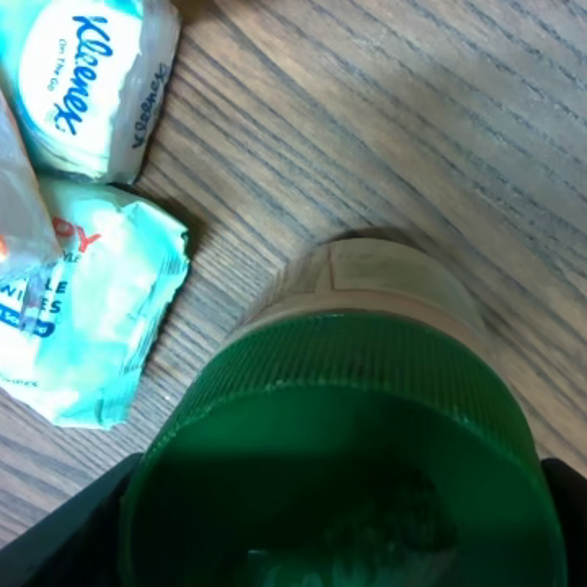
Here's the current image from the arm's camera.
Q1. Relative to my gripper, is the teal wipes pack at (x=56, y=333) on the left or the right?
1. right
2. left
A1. 2

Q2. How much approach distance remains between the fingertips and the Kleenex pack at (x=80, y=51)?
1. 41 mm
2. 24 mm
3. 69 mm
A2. 3

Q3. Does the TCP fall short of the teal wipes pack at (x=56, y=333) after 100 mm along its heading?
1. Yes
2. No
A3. 2

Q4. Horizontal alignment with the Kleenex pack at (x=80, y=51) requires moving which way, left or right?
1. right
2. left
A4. 2

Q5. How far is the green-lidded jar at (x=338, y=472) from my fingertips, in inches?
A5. 0.9 in

